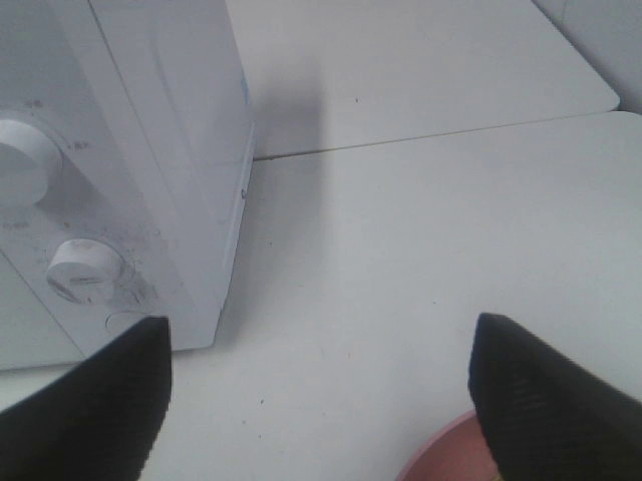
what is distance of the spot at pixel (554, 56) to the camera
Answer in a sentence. The distance from the camera to the spot at pixel (554, 56) is 24.7 inches.
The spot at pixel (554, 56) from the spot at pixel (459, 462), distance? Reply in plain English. Straight-line distance, the spot at pixel (554, 56) to the spot at pixel (459, 462): 21.0 inches.
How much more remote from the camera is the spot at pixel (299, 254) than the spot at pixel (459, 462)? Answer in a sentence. The spot at pixel (299, 254) is more remote from the camera than the spot at pixel (459, 462) by 6.4 inches.
